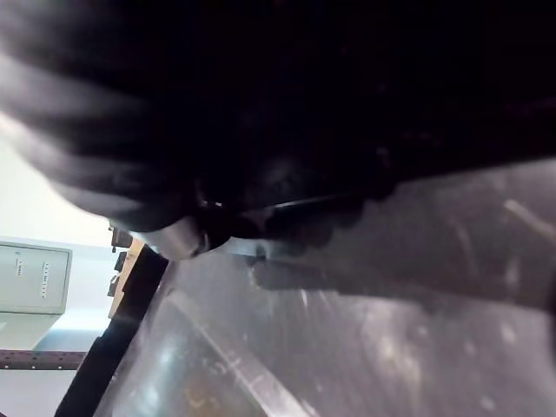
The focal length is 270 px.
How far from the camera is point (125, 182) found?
7.4 cm

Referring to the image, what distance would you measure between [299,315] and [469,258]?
0.049 metres

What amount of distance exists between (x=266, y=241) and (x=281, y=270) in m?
0.013

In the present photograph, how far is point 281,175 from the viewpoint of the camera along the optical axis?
92mm

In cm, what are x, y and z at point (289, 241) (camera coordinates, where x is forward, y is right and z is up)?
(9.3, 0.9, -0.7)

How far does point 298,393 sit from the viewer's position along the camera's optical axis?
8.1cm

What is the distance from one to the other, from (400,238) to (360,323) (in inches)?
0.90

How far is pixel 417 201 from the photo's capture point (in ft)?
0.201

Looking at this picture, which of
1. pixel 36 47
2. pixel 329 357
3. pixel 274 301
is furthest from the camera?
pixel 274 301

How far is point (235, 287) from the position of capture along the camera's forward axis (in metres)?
0.121

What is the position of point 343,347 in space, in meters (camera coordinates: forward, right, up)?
(0.071, 0.020, -0.032)

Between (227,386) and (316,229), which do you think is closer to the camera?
(316,229)

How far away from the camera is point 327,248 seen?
8.0cm

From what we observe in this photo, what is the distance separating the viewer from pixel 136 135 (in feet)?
0.195

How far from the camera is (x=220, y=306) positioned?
12.9 centimetres

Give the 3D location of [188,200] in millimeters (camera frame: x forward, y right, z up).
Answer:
(86, -24, 7)

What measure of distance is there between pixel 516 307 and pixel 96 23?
8.5cm

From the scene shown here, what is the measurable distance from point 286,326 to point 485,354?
5.4cm

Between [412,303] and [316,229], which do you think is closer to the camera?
[412,303]

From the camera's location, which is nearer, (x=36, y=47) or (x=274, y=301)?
(x=36, y=47)

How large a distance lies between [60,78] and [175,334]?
144mm

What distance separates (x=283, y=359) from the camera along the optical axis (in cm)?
8.8

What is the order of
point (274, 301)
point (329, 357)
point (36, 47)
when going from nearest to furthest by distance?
point (36, 47) → point (329, 357) → point (274, 301)
